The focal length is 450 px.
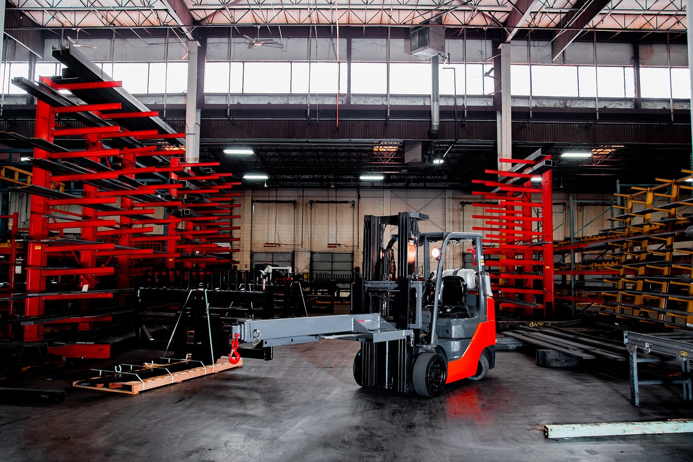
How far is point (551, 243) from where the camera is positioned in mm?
13516

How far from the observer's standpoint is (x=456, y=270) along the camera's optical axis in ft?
27.9

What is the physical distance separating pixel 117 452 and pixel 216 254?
48.6 ft

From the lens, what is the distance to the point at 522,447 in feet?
15.9

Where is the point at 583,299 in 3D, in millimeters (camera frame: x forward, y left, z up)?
(14328, -7620, -2212)

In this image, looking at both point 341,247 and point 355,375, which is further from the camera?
point 341,247

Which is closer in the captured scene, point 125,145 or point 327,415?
point 327,415

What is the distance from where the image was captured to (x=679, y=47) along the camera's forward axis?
21266mm

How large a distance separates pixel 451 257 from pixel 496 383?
21.1 meters

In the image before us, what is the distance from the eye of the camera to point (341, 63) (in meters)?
20.8

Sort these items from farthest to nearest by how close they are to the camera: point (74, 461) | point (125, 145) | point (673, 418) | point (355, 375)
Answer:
point (125, 145) → point (355, 375) → point (673, 418) → point (74, 461)

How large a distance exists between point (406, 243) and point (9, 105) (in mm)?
21543

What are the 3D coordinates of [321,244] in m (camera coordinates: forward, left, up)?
(28.91, 1.63, -0.88)

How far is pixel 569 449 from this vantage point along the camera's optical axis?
4820 millimetres

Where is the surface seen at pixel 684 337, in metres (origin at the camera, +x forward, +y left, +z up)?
(6.65, -5.04, -1.59)

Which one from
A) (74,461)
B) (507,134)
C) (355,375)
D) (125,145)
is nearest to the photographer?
(74,461)

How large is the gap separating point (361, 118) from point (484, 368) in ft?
46.3

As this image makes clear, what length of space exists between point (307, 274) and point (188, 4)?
16131mm

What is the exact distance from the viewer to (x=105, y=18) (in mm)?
20391

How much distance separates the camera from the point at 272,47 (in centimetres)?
2094

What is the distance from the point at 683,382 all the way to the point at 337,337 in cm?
510

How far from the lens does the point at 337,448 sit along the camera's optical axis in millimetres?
4730

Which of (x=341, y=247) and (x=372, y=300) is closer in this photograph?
(x=372, y=300)
